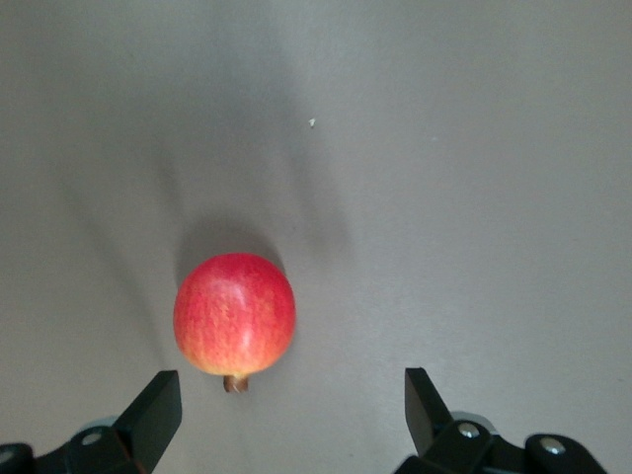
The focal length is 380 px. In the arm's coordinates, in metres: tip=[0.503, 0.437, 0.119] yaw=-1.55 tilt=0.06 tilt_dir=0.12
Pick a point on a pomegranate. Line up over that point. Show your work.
Pomegranate: at (233, 311)
Spot straight below the gripper: (303, 311)
Error right in the picture ≈ -0.037 m
Error up in the picture ≈ 0.017 m
Picture right, in the arm's axes = (cos(yaw), sin(yaw)) = (cos(-1.55), sin(-1.55)) = (0.021, -1.000)
Picture up, in the arm's axes = (-sin(yaw), cos(yaw)) = (1.000, 0.021)
Move = error right · picture right + error up · picture up = -0.037 · (0.021, -1.000) + 0.017 · (1.000, 0.021) = (0.016, 0.037) m
New position = tip + move = (0.503, 0.437) + (0.016, 0.037) = (0.519, 0.474) m
Distance to move = √(0.016² + 0.037²) = 0.040 m
Lined up already (within 0.02 m)? 0.040 ≥ 0.02, so no
